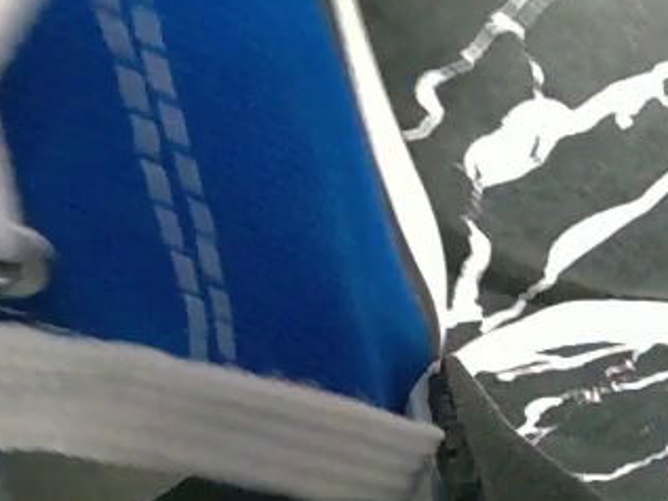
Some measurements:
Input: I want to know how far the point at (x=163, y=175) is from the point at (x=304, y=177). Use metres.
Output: 0.016 m.
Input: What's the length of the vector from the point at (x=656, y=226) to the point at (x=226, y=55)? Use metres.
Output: 0.096 m.
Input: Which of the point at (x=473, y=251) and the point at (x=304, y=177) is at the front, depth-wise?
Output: The point at (x=304, y=177).
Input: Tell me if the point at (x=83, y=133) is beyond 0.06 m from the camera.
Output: Yep.
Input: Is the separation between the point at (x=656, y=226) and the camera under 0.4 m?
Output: Yep.
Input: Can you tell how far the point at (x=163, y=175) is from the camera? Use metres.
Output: 0.108 m.
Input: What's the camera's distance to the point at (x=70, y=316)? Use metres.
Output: 0.114 m.
